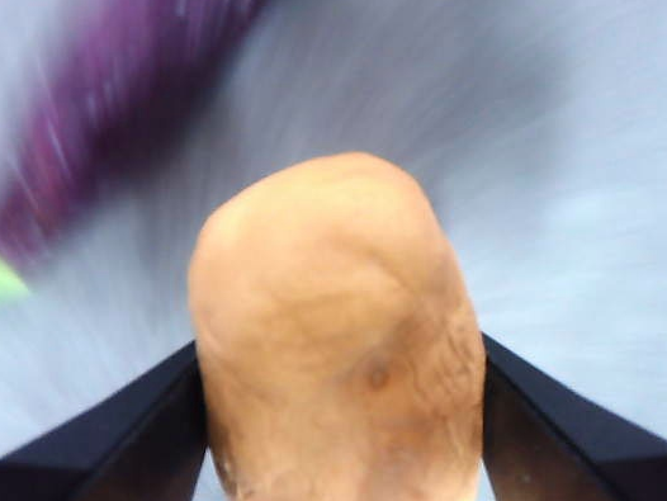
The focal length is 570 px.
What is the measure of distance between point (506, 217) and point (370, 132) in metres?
0.057

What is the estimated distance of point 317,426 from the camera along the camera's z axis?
0.364 feet

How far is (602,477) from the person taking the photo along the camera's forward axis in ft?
0.304

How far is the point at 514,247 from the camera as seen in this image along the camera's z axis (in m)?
0.206

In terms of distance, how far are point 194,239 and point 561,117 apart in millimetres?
133

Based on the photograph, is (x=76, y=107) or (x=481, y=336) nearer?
(x=481, y=336)

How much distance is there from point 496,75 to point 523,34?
1.6cm

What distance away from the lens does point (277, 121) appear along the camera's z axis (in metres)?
0.190

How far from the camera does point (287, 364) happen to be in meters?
0.108

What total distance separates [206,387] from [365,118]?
0.109 meters

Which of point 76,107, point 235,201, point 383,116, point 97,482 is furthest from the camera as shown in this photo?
point 383,116

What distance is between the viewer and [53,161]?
16.9 centimetres

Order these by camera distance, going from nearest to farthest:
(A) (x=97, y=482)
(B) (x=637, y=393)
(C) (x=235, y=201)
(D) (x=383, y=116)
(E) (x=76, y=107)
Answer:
1. (A) (x=97, y=482)
2. (C) (x=235, y=201)
3. (E) (x=76, y=107)
4. (D) (x=383, y=116)
5. (B) (x=637, y=393)

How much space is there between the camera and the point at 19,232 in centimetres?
17.5

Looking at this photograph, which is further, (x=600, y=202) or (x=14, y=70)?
(x=600, y=202)

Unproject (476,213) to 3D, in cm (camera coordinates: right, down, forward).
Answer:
(5.1, -1.3, 20.3)

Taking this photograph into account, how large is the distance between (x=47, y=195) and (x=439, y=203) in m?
0.125

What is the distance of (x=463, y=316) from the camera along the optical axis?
11.9 cm

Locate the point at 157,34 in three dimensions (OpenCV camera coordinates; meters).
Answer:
(-0.048, -0.059, 0.157)

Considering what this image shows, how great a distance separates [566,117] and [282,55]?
101mm

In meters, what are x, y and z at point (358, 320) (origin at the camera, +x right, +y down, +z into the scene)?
(0.005, 0.013, 0.105)

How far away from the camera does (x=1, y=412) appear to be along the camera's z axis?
196 mm

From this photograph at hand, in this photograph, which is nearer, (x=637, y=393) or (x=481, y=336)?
(x=481, y=336)
